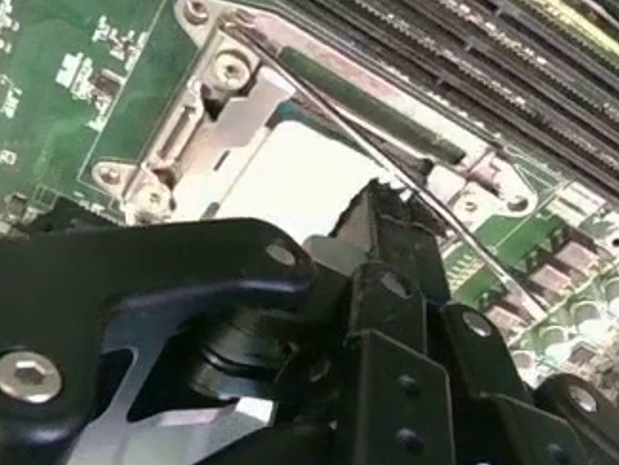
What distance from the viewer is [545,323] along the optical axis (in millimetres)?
228

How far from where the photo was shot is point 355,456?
75mm

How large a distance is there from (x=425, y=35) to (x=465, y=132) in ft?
0.096

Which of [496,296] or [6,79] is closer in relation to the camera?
[6,79]

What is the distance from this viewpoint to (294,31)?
0.562 ft

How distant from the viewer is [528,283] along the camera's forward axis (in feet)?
0.695

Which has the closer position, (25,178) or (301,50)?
(301,50)

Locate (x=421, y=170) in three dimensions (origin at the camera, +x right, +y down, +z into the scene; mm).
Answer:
(28, -15, 191)

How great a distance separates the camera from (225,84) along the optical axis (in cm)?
17.5

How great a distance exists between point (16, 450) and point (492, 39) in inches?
5.38

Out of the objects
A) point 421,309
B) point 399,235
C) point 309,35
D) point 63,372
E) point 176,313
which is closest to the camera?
point 63,372

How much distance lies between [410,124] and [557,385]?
0.087m

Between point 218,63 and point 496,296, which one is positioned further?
point 496,296

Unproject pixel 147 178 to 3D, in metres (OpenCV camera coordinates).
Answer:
(-0.042, -0.014, 0.200)

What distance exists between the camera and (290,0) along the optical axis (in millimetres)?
164

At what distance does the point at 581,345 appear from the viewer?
0.766 ft

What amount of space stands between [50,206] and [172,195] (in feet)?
0.133

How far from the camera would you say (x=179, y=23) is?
0.175 meters

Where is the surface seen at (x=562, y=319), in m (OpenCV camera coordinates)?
(0.077, 0.026, 0.226)

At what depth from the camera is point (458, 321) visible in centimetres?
12.1

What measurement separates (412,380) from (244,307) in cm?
2.6

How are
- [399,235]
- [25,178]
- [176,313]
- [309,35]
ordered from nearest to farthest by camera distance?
[176,313], [399,235], [309,35], [25,178]

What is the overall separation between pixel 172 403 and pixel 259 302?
18mm
